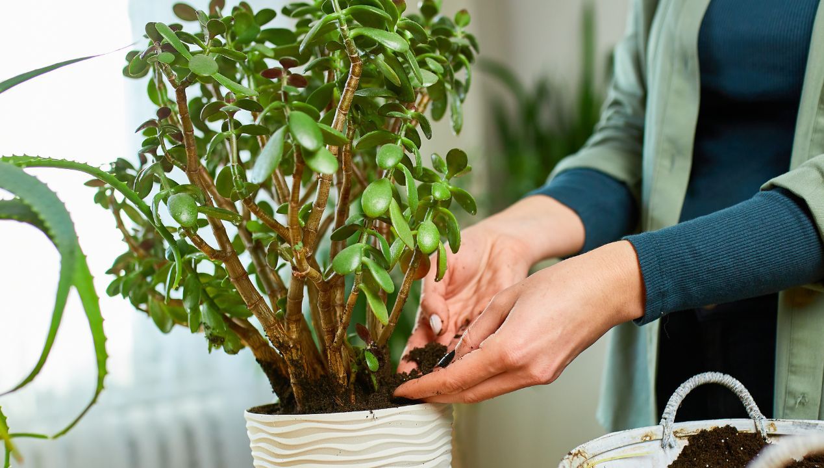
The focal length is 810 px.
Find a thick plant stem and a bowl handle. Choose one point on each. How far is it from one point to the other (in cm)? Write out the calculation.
Thick plant stem: pixel (221, 234), depth ≈ 60.7 cm
Bowl handle: pixel (701, 381), depth ≈ 59.5 cm
Offset in the image plane ≈ 37.1 cm
Depth offset = 60.7 − 59.5 = 1.2 cm
Distance = √(offset in the image plane² + depth offset²) = √(37.1² + 1.2²) = 37.1 cm
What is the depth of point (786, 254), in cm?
68.0
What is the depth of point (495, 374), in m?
0.620
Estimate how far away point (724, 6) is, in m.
0.859
